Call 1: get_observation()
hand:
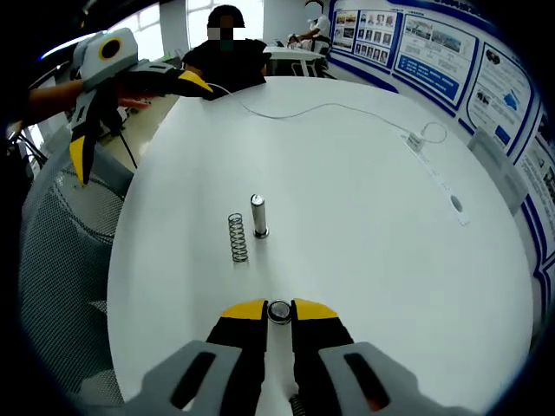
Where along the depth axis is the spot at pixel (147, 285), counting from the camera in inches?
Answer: 6.0
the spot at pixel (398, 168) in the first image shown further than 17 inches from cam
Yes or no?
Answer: no
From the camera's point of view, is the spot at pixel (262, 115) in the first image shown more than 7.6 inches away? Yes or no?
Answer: yes
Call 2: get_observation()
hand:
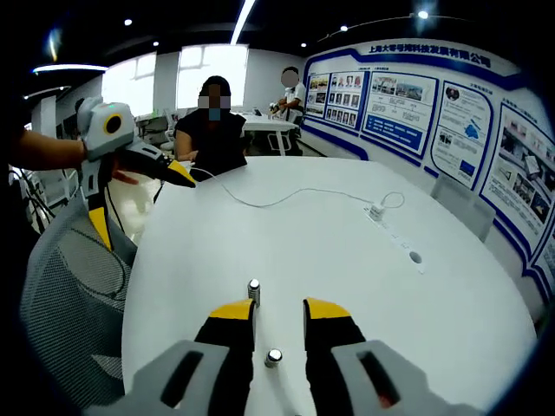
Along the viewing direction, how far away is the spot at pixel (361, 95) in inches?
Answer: 89.9
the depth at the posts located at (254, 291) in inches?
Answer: 8.3
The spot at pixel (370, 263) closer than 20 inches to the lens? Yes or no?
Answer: yes
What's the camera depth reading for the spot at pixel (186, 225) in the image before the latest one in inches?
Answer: 7.8
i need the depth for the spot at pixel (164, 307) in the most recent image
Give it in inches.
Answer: 8.2
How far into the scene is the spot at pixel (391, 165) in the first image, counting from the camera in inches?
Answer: 11.0
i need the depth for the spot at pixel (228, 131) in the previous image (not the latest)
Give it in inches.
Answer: 12.3
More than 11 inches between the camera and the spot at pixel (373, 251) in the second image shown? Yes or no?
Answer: yes
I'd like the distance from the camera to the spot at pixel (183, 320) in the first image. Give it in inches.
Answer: 5.4
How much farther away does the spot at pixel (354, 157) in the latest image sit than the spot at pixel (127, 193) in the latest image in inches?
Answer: 37.1
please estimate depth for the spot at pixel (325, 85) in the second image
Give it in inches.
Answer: 120.4
